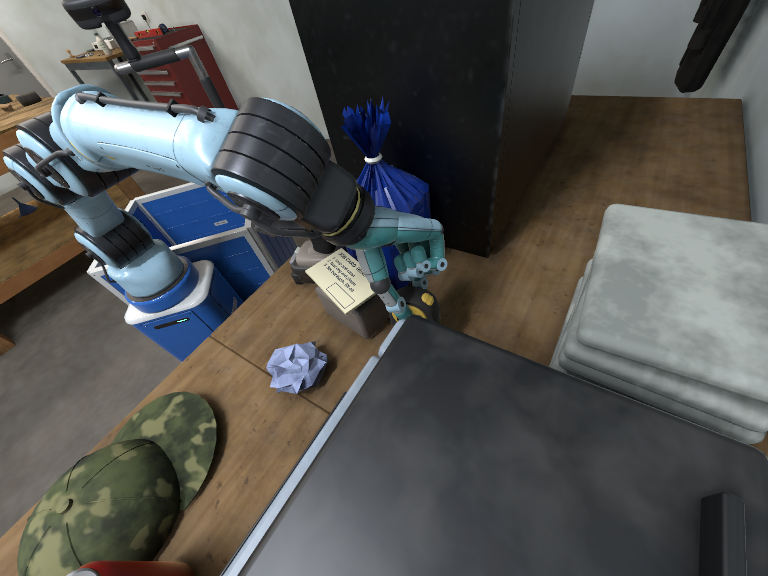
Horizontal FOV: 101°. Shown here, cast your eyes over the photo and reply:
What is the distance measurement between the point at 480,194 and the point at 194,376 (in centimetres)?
58.2

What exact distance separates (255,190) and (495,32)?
0.34 m

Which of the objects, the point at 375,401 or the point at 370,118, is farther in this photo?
the point at 370,118

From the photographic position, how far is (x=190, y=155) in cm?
25.7

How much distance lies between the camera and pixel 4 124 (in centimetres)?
167.4

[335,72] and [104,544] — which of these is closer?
[104,544]

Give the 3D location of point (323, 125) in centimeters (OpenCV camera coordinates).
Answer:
(-57.9, -155.4, 301.6)

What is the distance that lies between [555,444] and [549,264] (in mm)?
415

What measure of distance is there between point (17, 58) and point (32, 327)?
11.858 ft

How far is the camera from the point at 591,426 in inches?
9.63

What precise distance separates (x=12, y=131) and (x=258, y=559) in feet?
8.17

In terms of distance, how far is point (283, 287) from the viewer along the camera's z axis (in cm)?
66.1

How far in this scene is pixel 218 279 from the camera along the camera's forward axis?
1.06 meters

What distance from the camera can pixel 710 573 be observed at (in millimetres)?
176

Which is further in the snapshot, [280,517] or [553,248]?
[553,248]

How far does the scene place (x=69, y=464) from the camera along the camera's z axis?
1340mm

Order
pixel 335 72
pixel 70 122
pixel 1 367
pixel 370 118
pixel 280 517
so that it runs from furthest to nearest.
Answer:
pixel 1 367 → pixel 335 72 → pixel 370 118 → pixel 70 122 → pixel 280 517

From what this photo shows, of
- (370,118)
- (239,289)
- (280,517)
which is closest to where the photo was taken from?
(280,517)

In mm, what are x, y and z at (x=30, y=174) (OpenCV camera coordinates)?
(-639, -205, 570)

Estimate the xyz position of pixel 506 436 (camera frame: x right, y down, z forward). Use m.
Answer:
(0.097, 0.118, 0.250)

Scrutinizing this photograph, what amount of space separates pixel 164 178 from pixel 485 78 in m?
3.71

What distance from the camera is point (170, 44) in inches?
111.27

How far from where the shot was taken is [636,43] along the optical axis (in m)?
1.56
